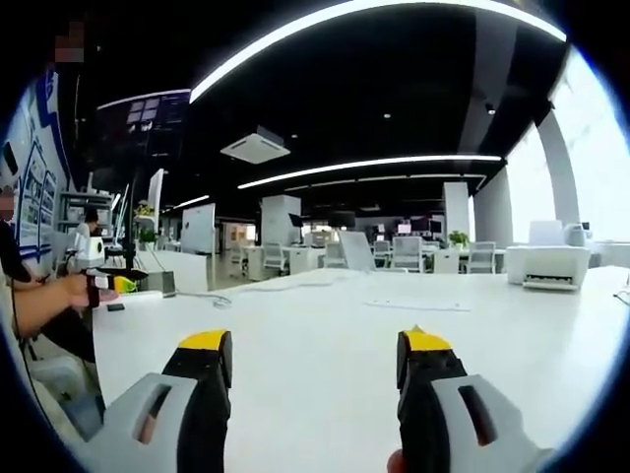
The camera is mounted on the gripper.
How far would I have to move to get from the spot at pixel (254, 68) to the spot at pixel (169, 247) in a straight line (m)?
Around 4.24 meters, point to point.

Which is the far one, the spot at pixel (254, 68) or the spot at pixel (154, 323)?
the spot at pixel (254, 68)

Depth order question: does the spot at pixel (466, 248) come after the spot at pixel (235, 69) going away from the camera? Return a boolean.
true

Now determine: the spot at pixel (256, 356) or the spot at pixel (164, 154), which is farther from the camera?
The more distant is the spot at pixel (164, 154).

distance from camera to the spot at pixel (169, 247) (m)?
Looks like 4.07 meters.

